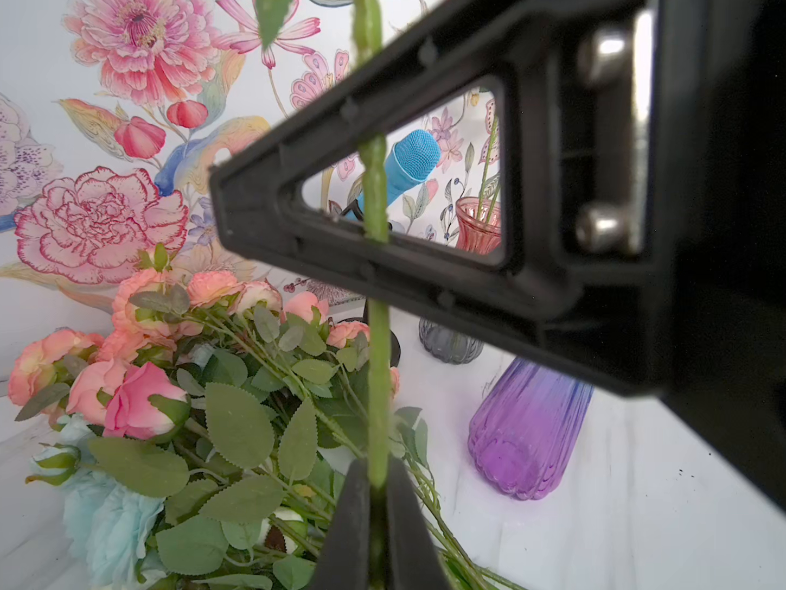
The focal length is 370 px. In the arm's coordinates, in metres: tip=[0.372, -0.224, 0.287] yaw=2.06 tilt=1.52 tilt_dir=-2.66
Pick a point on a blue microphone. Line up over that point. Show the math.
Blue microphone: at (414, 156)
Where the gripper would land: (379, 482)
Gap right in the image: about 0.034 m
Gap up in the image: about 0.323 m
Image right, in the arm's axes = (cos(yaw), sin(yaw)) = (cos(2.06), sin(2.06)) = (-0.470, 0.883)
Image up, in the arm's axes = (-sin(yaw), cos(yaw)) = (-0.883, -0.470)
Move = gap right * image right + gap up * image up = 0.034 * (-0.470, 0.883) + 0.323 * (-0.883, -0.470) = (-0.301, -0.122) m
Target = tip + move = (0.372, -0.224) + (-0.301, -0.122) = (0.071, -0.346) m
Length of the move = sqrt((-0.301)^2 + (-0.122)^2) = 0.325 m
Lined up before moving (within 0.02 m)? 0.325 >= 0.02, so no
